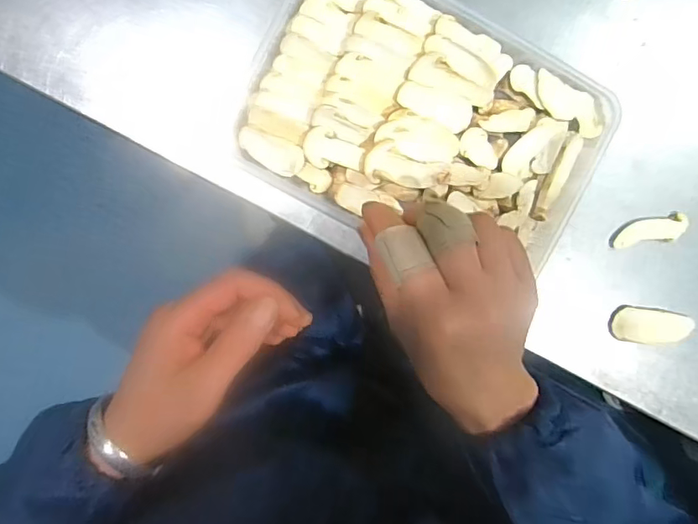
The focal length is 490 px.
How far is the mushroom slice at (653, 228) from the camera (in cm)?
35.4
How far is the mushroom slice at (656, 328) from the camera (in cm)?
35.7
